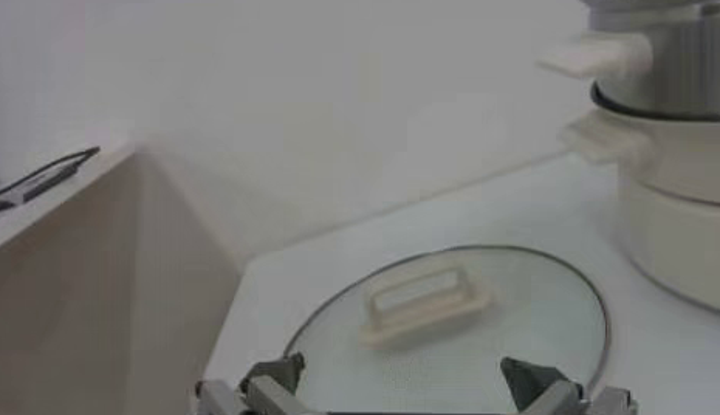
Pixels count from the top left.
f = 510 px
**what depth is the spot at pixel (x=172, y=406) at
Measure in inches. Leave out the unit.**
33.0

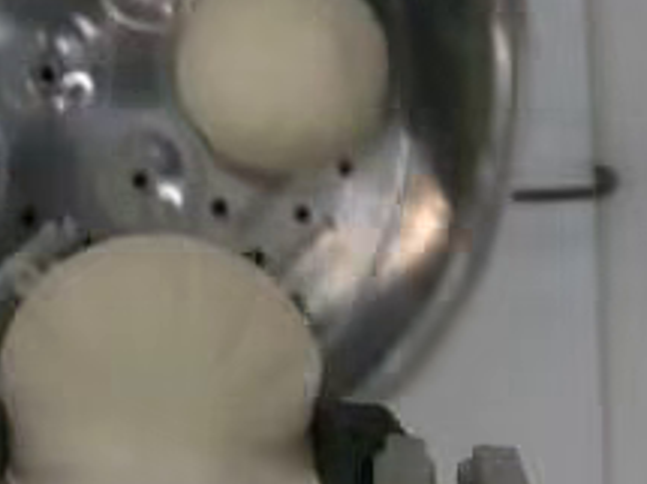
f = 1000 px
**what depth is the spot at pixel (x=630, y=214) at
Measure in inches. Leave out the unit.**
22.6

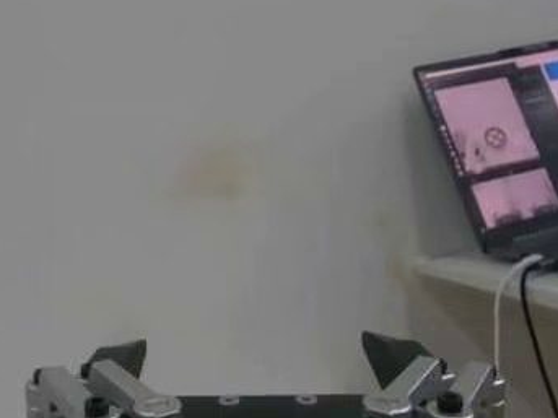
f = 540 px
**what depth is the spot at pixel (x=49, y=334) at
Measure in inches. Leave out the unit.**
23.9

